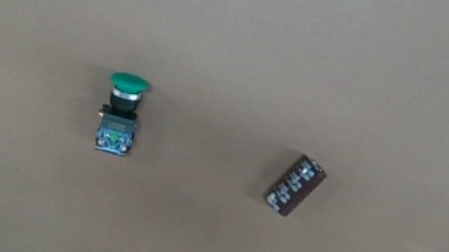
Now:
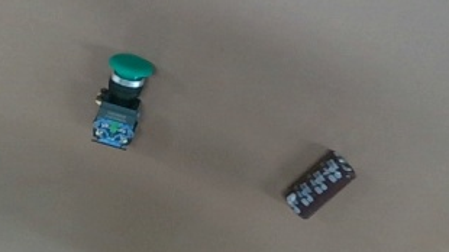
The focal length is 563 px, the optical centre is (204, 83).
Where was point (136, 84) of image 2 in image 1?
[134, 97]
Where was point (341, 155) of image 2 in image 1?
[313, 158]
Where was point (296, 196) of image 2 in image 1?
[275, 195]
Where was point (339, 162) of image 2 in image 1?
[312, 164]
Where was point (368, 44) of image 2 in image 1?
[331, 60]
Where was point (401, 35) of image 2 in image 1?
[359, 52]
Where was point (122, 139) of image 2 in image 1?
[121, 147]
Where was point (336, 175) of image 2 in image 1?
[310, 175]
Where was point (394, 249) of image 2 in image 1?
[365, 245]
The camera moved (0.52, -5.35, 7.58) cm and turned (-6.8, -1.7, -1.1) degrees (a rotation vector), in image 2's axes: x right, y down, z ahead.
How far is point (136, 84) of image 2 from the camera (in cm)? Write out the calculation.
In image 1: (134, 97)
Lens distortion: small
With the camera's turn undone = (134, 97) rotated by (6.8, 1.7, 1.1) degrees = (151, 29)
Disparity in y = 29 - 84 = -55 px
Pixels from centre = 29 - 83 = -54 px
Depth = (focal length × move down - pixels from centre × move ahead) / disparity = (563 × (-5.35) - (-54) × 7.58) / (-55) = (-3012.05 - (-409.32)) / (-55) = -2602.73 / (-55) = 47.3 cm
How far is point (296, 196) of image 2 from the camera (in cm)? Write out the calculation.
In image 1: (275, 195)
Lens distortion: small
With the camera's turn undone = (275, 195) rotated by (6.8, 1.7, 1.1) degrees = (289, 129)
Disparity in y = 129 - 196 = -67 px
Pixels from centre = 129 - 83 = 46 px
Depth = (focal length × move down - pixels from centre × move ahead) / disparity = (563 × (-5.35) - 46 × 7.58) / (-67) = (-3012.05 - 348.68) / (-67) = -3360.73 / (-67) = 50.2 cm
